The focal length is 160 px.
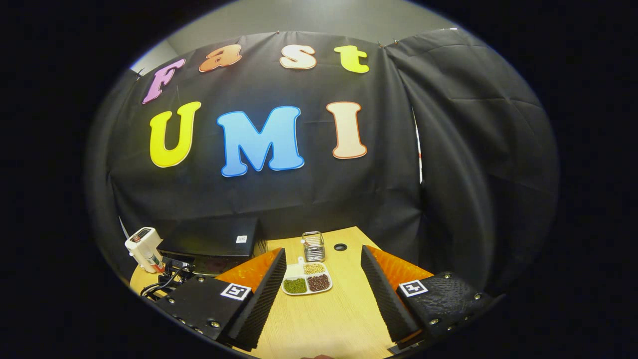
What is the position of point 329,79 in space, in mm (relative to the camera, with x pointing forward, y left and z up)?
(621, -41, 569)

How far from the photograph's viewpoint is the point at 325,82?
2.032ft

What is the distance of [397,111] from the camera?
0.721m

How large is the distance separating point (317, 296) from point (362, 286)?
0.135 m

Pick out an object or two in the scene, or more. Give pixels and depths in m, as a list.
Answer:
- small metal basket (313, 246): 0.534 m

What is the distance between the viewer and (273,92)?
1.844 ft

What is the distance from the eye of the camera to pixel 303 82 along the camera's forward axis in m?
0.591

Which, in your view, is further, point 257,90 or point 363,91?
point 363,91

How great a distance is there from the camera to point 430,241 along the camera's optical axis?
70.5 cm

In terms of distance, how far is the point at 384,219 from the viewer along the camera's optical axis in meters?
0.778

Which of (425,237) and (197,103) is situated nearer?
(197,103)

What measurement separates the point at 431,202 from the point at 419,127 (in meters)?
0.473

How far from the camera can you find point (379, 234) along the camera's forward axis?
782 millimetres

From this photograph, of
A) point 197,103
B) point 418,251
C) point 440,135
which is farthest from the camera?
point 418,251

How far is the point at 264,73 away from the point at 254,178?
55.0cm

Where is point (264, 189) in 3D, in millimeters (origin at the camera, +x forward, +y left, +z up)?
(616, 224, -32)

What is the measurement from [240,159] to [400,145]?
0.762 m

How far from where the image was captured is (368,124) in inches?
27.77
